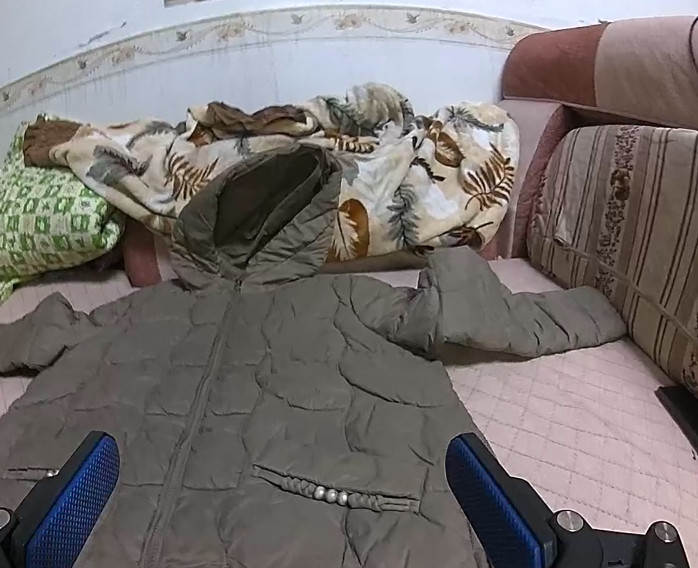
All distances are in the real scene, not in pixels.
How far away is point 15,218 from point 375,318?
74.7 cm

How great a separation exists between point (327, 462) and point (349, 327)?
0.23m

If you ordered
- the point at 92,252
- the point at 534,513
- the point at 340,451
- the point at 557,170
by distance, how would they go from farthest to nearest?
the point at 557,170, the point at 92,252, the point at 340,451, the point at 534,513

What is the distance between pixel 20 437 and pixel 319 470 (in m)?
0.32

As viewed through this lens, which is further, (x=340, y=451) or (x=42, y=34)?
(x=42, y=34)

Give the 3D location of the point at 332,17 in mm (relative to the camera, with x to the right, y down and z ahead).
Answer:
(-13, -694, 866)

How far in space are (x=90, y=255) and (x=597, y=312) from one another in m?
0.92

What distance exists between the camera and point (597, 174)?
1.956 feet

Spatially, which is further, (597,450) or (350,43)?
(350,43)

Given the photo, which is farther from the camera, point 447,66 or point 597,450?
point 447,66

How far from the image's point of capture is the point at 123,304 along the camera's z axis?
0.58m

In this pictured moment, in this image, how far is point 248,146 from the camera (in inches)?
30.52

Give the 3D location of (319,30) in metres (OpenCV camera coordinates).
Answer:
(-0.048, -0.657, 0.876)

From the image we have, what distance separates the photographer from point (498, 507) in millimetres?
77

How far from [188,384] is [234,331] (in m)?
0.13

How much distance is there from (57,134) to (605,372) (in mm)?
1188

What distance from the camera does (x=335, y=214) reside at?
0.68 m

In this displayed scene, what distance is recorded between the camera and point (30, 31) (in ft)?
2.33

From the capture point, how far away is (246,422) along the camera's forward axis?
0.35 metres

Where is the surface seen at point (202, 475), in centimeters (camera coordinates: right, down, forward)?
(-11.8, 15.9, 28.6)

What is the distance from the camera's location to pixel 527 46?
0.84m

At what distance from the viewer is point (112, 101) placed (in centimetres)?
86.1

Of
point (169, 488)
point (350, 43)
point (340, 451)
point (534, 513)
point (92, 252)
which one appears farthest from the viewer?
point (350, 43)
